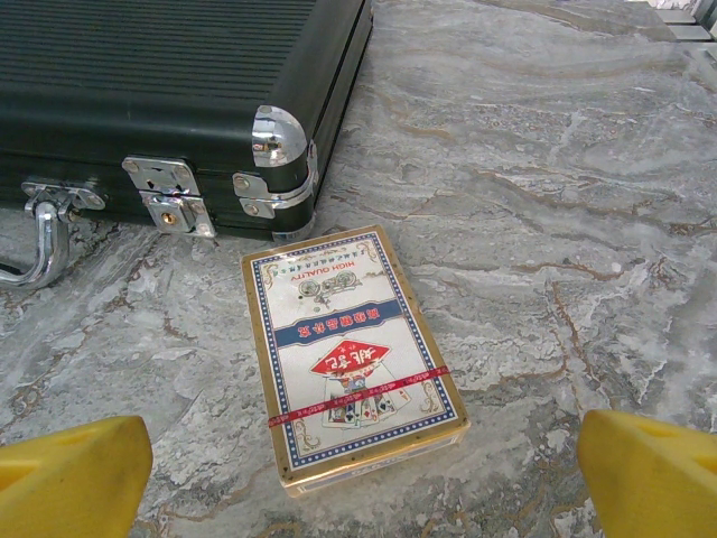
Input: How far is the fingertip position from the black case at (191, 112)? I need it in centimetres. Digits only.
Output: 12.5
